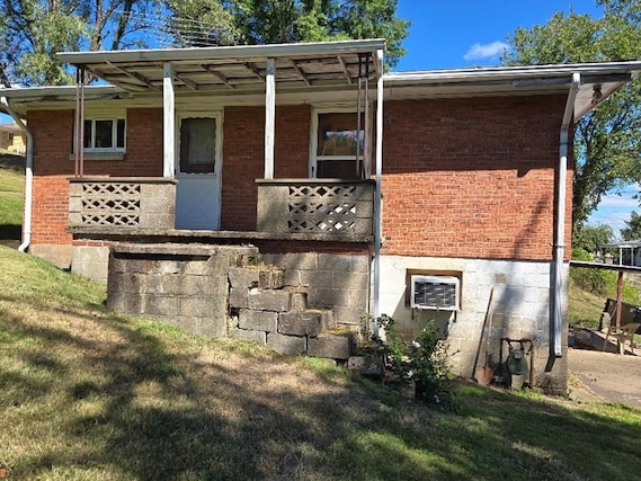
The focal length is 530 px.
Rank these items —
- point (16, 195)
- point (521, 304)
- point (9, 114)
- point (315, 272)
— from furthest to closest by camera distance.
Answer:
point (16, 195) → point (9, 114) → point (521, 304) → point (315, 272)

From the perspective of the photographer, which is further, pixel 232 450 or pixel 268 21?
pixel 268 21

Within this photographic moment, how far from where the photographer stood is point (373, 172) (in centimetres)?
908

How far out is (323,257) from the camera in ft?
23.8

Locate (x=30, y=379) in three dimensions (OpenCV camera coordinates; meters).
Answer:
(-2.23, 1.07, 4.02)

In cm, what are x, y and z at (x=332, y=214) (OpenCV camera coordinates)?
(17, -35, 721)

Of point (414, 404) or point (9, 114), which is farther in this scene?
point (9, 114)

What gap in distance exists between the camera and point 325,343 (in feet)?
20.0

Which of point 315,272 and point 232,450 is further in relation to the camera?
point 315,272

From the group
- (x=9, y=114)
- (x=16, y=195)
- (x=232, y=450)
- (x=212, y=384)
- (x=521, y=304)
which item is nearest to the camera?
(x=232, y=450)

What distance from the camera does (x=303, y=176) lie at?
9.35 metres

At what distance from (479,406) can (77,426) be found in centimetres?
458

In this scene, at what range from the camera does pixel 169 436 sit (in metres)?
3.62

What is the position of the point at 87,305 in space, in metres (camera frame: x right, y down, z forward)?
(-2.81, 0.79, 6.30)

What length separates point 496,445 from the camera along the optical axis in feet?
15.0

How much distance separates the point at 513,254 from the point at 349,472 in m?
5.91

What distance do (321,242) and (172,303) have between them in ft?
7.05

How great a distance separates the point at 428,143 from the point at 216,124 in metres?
3.88

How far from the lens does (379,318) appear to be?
23.4 feet

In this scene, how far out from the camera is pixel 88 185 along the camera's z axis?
799 centimetres

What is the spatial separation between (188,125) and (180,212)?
1.66 m

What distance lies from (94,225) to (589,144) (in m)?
23.4

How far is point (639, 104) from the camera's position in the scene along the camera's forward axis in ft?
76.9
